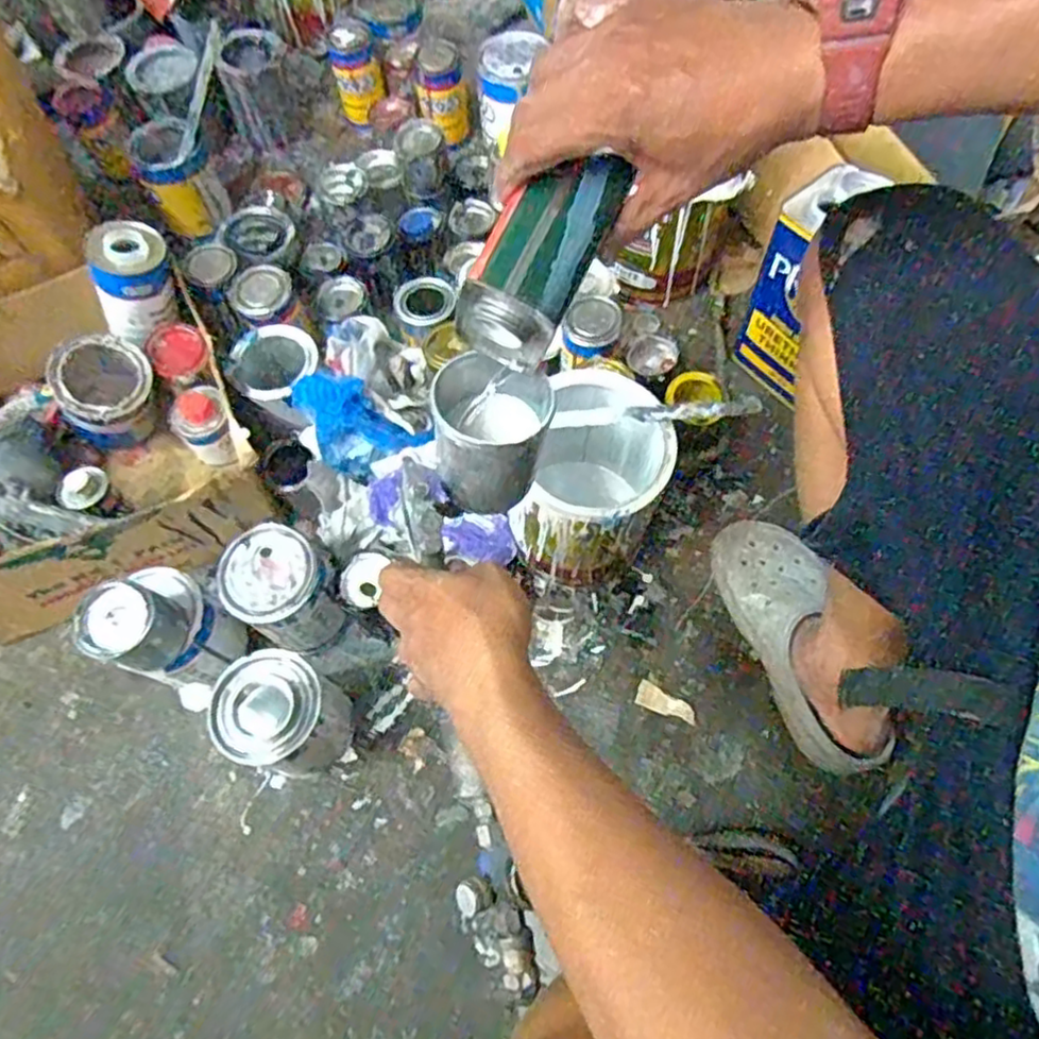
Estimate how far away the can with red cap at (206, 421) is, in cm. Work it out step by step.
Edge pixels: (194, 387), (214, 467)
True span: about 10.5 cm
Span in pixels = sqrt((214 - 194)^2 + (467 - 387)^2) = 82 px
Focal length: about 730 px
Distance = focal length * true span / span in pixels = 730 * 10.5 / 82 = 93.5 cm
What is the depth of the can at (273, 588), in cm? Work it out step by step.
Edge pixels: (227, 547), (344, 625)
True span: about 15.3 cm
Span in pixels = sqrt((344 - 227)^2 + (625 - 547)^2) = 141 px
Distance = focal length * true span / span in pixels = 730 * 15.3 / 141 = 79.2 cm
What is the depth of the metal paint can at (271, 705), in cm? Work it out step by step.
Edge pixels: (206, 715), (352, 715)
True span: about 14.9 cm
Span in pixels = 352 - 206 = 146 px
Distance = focal length * true span / span in pixels = 730 * 14.9 / 146 = 74.5 cm
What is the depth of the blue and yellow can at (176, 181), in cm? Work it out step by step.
Edge pixels: (152, 121), (206, 236)
True span: about 18.7 cm
Span in pixels = sqrt((206 - 152)^2 + (236 - 121)^2) = 127 px
Distance = focal length * true span / span in pixels = 730 * 18.7 / 127 = 107.5 cm
